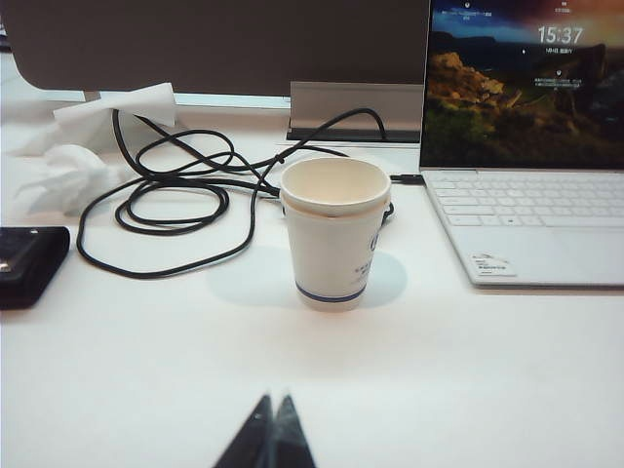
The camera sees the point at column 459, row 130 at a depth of 512 millimetres.
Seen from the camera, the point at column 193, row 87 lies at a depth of 696 millimetres.
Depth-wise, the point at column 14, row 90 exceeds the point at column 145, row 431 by 530 millimetres.
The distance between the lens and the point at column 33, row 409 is 250 millimetres.
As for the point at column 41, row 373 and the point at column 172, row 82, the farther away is the point at column 172, row 82.
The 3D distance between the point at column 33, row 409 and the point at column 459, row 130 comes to 470 millimetres.
